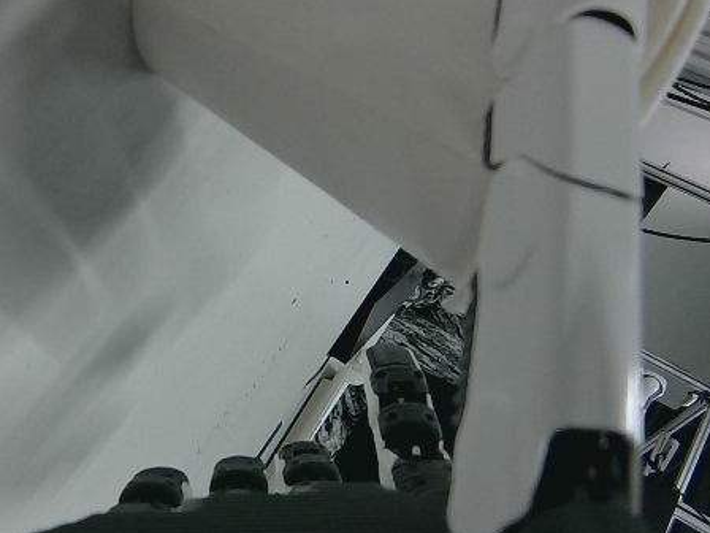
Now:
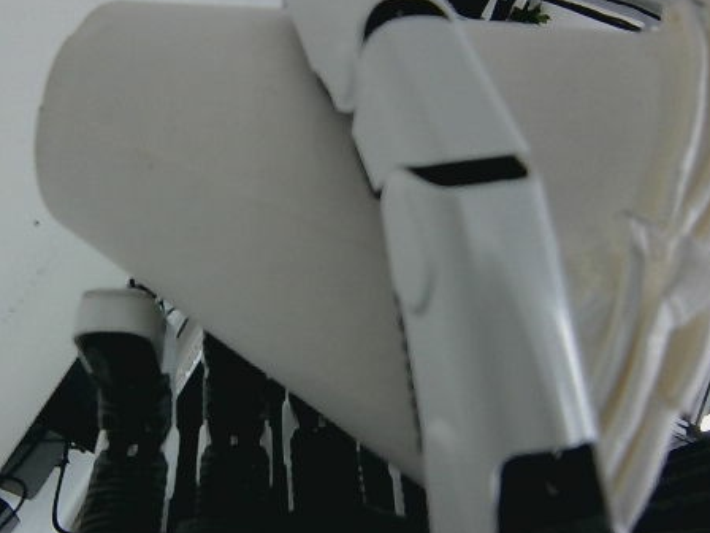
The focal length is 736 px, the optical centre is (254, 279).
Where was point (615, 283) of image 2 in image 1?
out of view
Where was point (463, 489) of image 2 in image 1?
moved
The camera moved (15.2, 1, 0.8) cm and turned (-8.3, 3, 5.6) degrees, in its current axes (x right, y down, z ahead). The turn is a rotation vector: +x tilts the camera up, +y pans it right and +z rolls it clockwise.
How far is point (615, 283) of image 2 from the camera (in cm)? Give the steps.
In image 1: out of view, so can't triangulate
Depth ≈ 11.0 cm
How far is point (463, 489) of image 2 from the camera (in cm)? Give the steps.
In image 1: it moved, so can't triangulate
Depth ≈ 8.7 cm
